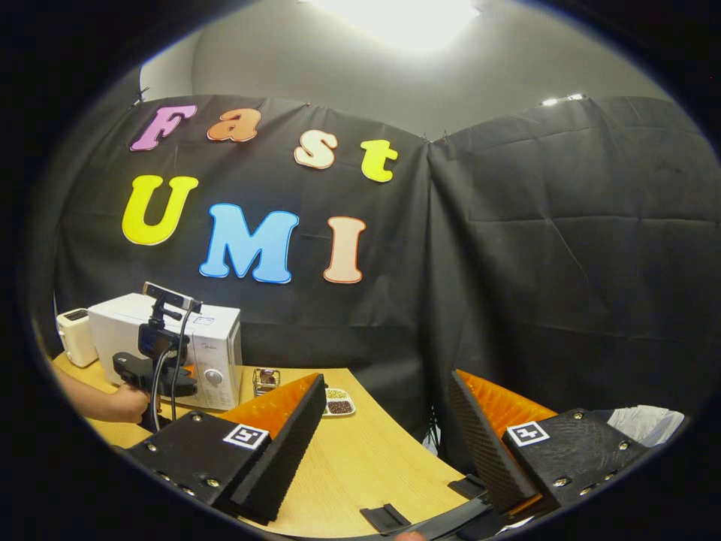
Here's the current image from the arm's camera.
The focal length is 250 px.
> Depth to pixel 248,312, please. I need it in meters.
Close to 0.809 m.
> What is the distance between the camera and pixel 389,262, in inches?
Maybe 40.8 in.
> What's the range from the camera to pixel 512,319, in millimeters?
Depth: 638 mm.
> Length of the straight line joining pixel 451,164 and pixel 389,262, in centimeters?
It comes to 61.7 cm.
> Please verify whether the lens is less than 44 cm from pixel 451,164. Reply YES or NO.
NO
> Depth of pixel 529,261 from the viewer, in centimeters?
Around 61.2 cm.
